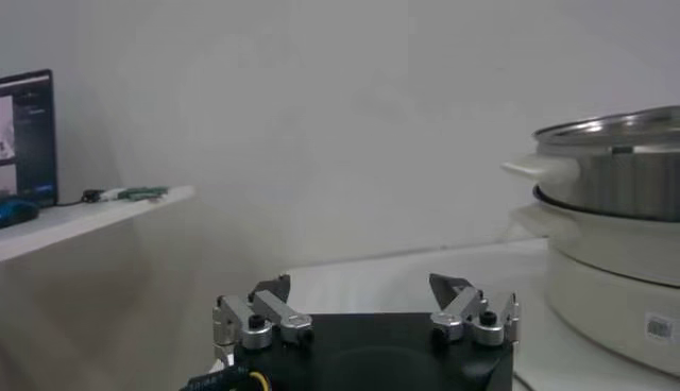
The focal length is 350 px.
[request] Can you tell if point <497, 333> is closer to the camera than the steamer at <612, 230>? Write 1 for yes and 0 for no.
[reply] 1
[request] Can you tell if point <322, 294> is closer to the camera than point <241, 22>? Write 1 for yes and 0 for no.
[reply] 1
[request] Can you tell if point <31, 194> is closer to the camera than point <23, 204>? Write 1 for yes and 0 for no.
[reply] 0
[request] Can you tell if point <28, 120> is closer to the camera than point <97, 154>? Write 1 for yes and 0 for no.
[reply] 1
